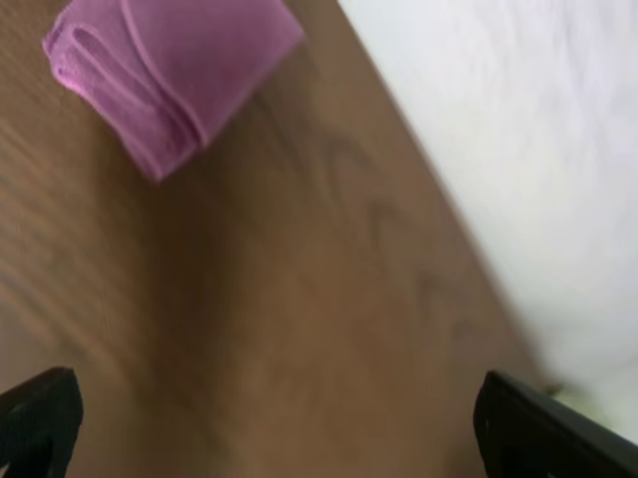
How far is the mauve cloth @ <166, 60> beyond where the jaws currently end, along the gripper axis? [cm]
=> Approx. 19.8 cm.
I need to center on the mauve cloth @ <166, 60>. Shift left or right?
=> Left.
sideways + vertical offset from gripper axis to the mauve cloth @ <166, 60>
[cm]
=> Left 6.2 cm; up 5.6 cm.
